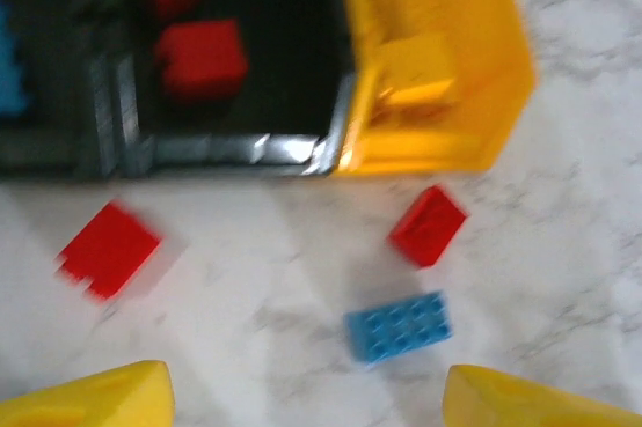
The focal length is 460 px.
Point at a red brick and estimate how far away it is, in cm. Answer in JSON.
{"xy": [199, 57], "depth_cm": 24.7}
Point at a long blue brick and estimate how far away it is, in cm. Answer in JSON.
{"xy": [399, 325], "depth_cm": 27.7}
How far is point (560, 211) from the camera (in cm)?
37.0
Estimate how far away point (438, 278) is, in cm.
31.8
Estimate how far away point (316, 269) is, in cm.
28.8
